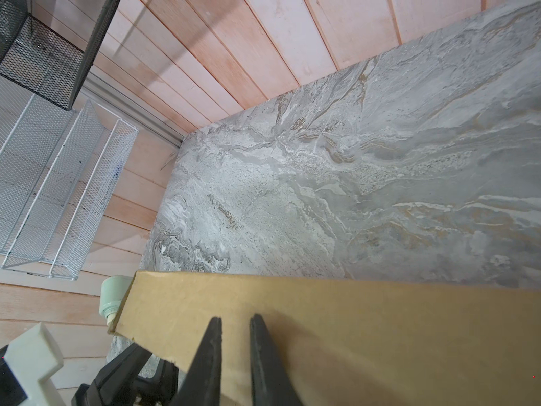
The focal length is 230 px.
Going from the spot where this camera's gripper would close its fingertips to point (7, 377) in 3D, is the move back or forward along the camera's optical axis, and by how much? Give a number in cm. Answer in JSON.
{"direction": "forward", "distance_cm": 2.6}

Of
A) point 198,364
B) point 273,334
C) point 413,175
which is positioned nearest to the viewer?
point 198,364

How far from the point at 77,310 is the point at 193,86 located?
570 millimetres

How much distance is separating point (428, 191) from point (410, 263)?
2.49 inches

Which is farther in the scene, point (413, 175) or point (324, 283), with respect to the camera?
point (413, 175)

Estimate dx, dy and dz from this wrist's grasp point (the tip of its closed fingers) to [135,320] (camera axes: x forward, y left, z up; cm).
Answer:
(6.0, 8.2, -3.2)

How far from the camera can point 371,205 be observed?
0.252 m

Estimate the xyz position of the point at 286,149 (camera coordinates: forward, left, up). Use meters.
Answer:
(0.355, -0.021, 0.077)

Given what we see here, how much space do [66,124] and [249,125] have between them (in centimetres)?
41.7

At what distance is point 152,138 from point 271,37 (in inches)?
17.83

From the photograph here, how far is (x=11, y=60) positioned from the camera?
299 millimetres

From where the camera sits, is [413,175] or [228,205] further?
[228,205]

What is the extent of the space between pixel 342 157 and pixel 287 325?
0.239m

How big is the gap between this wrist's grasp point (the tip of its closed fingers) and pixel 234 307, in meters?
0.011

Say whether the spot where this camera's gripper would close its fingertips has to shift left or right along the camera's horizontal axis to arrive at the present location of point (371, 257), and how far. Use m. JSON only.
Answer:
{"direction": "right", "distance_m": 0.110}

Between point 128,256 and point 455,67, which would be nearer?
point 455,67

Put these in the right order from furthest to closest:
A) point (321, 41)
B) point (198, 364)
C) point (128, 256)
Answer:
point (128, 256)
point (321, 41)
point (198, 364)

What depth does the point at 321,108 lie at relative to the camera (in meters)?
0.340

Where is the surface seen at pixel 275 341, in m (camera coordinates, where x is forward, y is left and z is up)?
(0.085, -0.001, -0.048)

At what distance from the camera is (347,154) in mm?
289

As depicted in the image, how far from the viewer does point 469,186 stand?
0.212 m

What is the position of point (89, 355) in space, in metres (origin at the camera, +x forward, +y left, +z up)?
(0.514, 0.458, -0.364)

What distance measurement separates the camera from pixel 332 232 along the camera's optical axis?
266 millimetres

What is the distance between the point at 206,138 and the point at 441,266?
48.2 centimetres

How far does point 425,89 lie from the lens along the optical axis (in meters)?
0.261

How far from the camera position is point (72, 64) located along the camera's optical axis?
0.363 meters

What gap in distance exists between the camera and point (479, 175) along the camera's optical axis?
21.1cm
